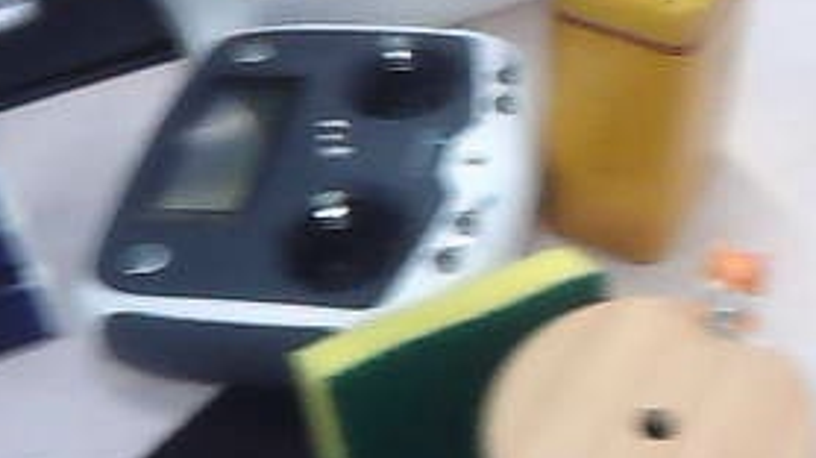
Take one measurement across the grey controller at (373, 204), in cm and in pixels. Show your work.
Real size: about 15.8 cm
Endpoints: (115, 204), (532, 204)
Apparent size = 532 - 115 = 417 px
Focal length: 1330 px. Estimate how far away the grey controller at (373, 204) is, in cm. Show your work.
Depth = focal length * real size / apparent size = 1330 * 15.8 / 417 = 50.4 cm
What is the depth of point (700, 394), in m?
0.409
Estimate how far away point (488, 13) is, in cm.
65.4
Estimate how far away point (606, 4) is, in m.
0.465
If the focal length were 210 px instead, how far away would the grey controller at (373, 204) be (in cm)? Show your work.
Depth = focal length * real size / apparent size = 210 * 15.8 / 417 = 8.0 cm
